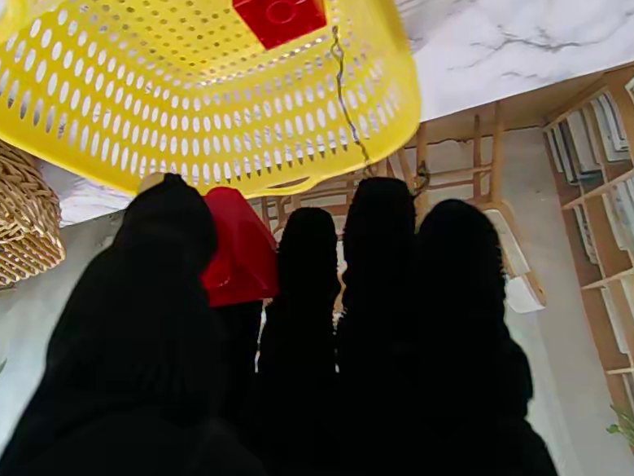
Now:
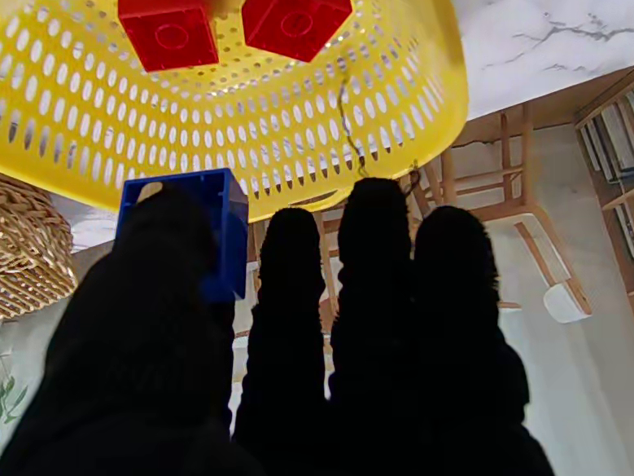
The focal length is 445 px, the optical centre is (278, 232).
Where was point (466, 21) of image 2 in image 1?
[430, 30]
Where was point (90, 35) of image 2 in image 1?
[90, 23]
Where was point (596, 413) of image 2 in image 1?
[544, 396]
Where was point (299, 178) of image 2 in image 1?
[278, 165]
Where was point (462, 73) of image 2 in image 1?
[412, 76]
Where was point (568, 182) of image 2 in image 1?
[533, 182]
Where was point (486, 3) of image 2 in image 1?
[446, 14]
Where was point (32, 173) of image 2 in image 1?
[38, 145]
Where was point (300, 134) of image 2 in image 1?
[280, 124]
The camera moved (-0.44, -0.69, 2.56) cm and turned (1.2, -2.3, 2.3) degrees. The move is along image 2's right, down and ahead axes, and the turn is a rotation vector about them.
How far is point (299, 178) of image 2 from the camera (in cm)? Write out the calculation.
In image 1: (278, 165)
Lens distortion: small
Without the rotation = (278, 165) rotated by (-1.2, 2.3, -2.3) degrees = (293, 174)
Disparity in x = 293 − 299 = -6 px, too small to triangulate
Depth by eye ≈ 23.6 cm
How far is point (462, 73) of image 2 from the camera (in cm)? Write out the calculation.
In image 1: (412, 76)
Lens distortion: small
Without the rotation = (412, 76) rotated by (-1.2, 2.3, -2.3) degrees = (424, 79)
Disparity in x = 424 − 462 = -38 px
Pixels from centre = 424 − 278 = 146 px
Depth = (focal length × move right − pixels from centre × move ahead) / disparity = (445 × (-0.44) − 146 × 2.56) / (-38) = (-195.8 − 373.76) / (-38) = -569.56 / (-38) = 15.0 cm
